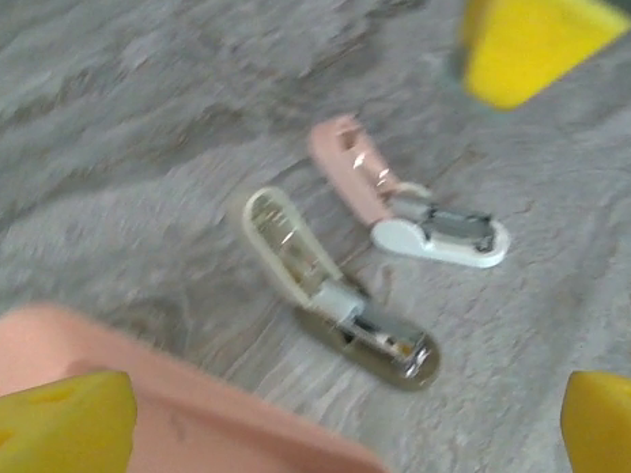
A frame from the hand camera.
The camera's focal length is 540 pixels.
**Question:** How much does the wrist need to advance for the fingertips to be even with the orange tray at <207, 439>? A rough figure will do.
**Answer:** The fingertips would come level with the orange tray at <207, 439> after a forward move of 9 centimeters.

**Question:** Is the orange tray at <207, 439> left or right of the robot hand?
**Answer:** In this image, the orange tray at <207, 439> sits on the gripper's left.

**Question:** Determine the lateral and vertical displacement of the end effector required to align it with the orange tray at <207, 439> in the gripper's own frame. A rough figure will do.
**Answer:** The alignment correction needed for the orange tray at <207, 439> in the end effector's frame is 6 centimeters left and 11 centimeters down.

